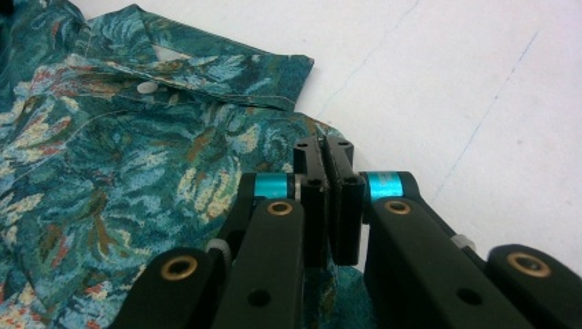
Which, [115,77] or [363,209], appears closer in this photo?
[363,209]

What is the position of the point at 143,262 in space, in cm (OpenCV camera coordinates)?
(-6.3, 4.2, 12.7)

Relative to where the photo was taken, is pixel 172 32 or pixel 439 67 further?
pixel 172 32

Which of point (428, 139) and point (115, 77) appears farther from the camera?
point (115, 77)

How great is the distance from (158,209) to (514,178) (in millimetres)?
158

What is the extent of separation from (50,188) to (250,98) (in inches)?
4.19

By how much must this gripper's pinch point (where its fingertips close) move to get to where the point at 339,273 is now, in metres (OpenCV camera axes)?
(0.007, 0.029, -0.017)

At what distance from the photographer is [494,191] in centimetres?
13.0

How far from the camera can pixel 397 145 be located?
0.486 ft

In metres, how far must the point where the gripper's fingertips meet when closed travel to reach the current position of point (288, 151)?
0.024

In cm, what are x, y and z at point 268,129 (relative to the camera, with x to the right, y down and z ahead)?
(-1.0, -1.6, 14.1)

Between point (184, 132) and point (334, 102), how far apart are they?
82mm

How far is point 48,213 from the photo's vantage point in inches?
5.39

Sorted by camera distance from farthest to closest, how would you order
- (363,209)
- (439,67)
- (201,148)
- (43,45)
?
(43,45), (439,67), (201,148), (363,209)

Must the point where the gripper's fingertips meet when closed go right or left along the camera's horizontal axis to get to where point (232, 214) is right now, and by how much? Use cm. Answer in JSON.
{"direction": "left", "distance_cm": 2.4}

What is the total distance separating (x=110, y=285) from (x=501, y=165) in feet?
0.589

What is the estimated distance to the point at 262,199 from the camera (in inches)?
3.42

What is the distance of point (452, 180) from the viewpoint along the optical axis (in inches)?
5.33

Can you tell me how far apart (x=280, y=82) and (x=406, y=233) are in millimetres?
123

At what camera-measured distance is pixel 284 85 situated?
16.7cm

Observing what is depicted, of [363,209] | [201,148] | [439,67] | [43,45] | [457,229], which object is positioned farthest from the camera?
[43,45]

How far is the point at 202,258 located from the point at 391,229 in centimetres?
4.1

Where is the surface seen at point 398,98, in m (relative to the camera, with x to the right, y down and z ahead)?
(0.059, -0.036, 0.162)

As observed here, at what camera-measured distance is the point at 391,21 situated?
0.191 metres

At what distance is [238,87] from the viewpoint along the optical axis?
0.164m

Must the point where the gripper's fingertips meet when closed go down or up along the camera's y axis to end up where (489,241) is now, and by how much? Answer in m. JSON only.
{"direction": "down", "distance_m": 0.025}

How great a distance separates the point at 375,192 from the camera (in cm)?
8.6
